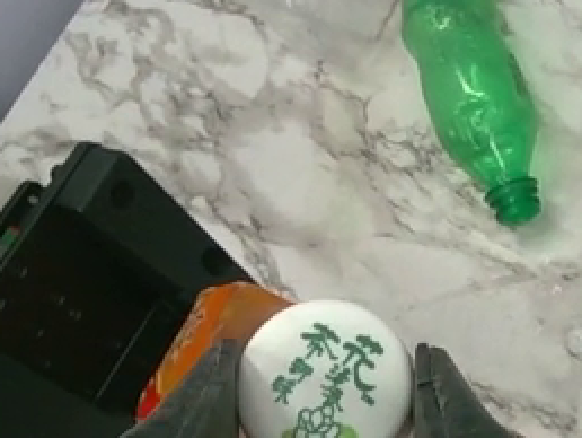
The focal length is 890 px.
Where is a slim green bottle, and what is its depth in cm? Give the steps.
Pixel: (477, 95)
Endpoints: (432, 117), (523, 83)
Size in pixels = sqrt((523 - 432)**2 + (117 - 83)**2) = 97 px
Physical size ~ 5.6 cm
Distance from the camera = focal length * physical size / size in pixels = 890 * 5.6 / 97 = 51.4 cm
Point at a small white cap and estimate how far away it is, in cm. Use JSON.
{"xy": [325, 373], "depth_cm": 13.5}
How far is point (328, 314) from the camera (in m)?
0.139
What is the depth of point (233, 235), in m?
0.621
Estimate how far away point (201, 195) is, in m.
0.642
